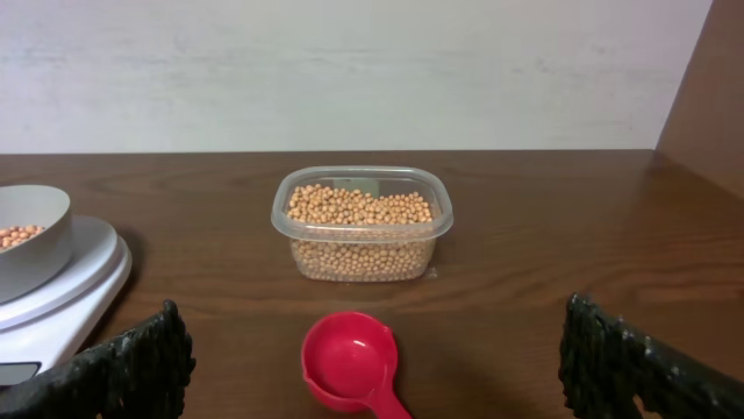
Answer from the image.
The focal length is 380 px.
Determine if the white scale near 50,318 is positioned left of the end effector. yes
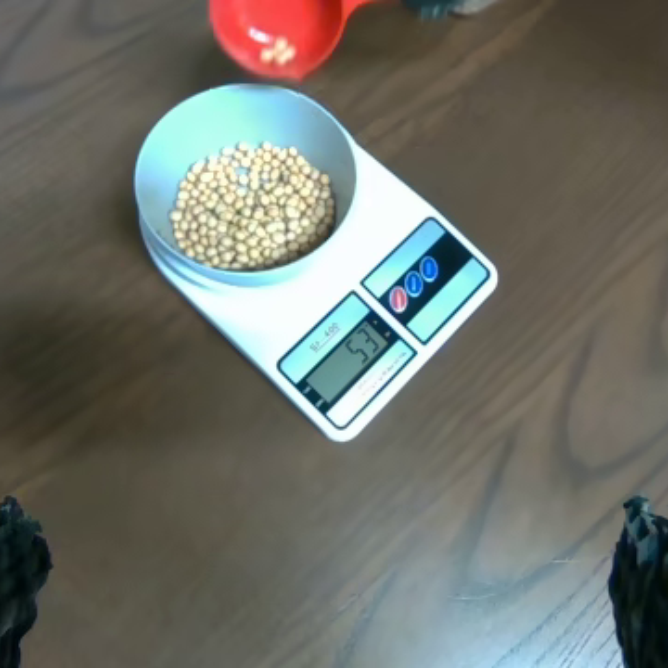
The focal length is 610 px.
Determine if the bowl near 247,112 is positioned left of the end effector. yes
